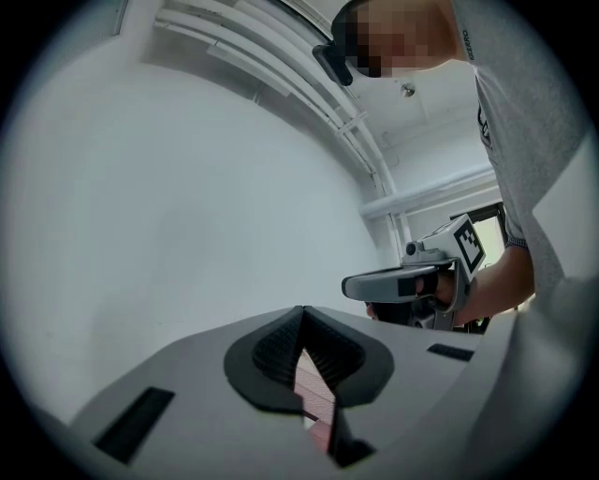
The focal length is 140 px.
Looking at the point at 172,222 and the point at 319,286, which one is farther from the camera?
the point at 319,286

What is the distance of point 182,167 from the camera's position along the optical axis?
0.523 meters

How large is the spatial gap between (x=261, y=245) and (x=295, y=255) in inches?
9.18

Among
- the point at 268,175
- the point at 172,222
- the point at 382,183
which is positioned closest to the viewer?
the point at 172,222

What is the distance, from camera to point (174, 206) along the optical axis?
0.475 metres

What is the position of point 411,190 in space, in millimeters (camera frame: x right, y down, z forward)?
(1315, -545, 1382)

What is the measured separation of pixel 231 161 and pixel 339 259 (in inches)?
42.08

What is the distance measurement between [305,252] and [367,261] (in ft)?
3.203

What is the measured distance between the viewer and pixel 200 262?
502 mm

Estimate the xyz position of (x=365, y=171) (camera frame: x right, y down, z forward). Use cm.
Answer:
(105.9, -106.8, 206.2)

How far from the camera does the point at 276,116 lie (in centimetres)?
111.7

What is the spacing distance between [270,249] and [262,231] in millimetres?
112

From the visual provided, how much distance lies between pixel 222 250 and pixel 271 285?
30.2 cm

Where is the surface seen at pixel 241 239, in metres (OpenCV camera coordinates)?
(-0.288, 0.014, 0.655)

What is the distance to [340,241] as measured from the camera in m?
1.253

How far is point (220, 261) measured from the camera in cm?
56.1

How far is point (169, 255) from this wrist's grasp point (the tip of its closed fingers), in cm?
59.5

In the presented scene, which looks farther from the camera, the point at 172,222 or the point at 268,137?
the point at 268,137

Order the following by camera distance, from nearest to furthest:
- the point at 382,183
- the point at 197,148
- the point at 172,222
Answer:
1. the point at 172,222
2. the point at 197,148
3. the point at 382,183

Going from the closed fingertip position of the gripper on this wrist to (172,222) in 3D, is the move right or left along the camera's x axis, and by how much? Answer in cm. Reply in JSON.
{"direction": "left", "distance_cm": 52.6}

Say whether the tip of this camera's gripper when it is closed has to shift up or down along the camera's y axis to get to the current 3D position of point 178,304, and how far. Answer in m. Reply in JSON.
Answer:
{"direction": "down", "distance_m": 0.196}

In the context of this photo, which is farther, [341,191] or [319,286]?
[341,191]

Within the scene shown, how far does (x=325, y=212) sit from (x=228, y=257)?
875 mm

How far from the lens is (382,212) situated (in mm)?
1680

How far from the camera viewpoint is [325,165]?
143.5 cm

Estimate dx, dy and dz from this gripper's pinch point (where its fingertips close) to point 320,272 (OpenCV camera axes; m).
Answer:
(0.136, 0.201, 0.873)

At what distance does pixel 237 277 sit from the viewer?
1.950 feet
